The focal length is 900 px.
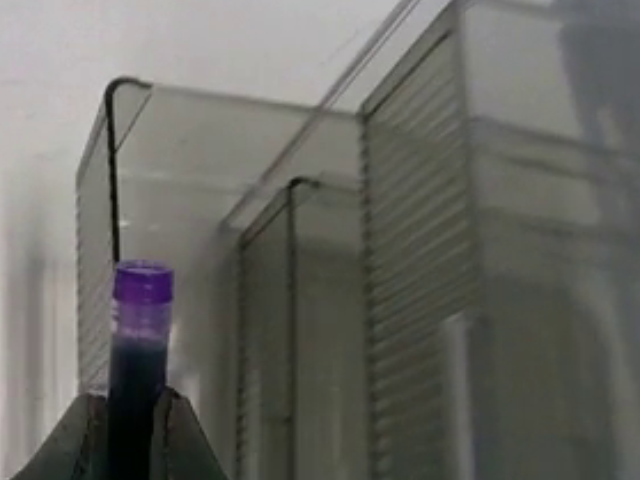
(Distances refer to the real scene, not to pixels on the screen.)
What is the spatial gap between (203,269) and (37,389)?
80 millimetres

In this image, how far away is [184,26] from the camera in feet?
1.273

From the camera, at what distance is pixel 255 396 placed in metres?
0.321

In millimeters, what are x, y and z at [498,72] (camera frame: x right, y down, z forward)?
(45, -43, 249)

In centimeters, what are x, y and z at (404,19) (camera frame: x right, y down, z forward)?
(3.8, -10.2, 44.3)

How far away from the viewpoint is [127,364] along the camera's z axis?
5.12 inches

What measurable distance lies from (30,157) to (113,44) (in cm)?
6.5

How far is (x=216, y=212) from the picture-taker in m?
0.355

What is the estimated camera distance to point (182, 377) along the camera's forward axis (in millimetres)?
324

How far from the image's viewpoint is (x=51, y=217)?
1.080 ft

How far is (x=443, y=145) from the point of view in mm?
226

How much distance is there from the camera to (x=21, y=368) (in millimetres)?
303

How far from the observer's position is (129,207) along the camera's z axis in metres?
0.340

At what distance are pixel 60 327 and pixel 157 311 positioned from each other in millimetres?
197

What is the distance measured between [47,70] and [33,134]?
30mm

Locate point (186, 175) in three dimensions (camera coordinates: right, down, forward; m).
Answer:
(-0.049, -0.023, 0.329)
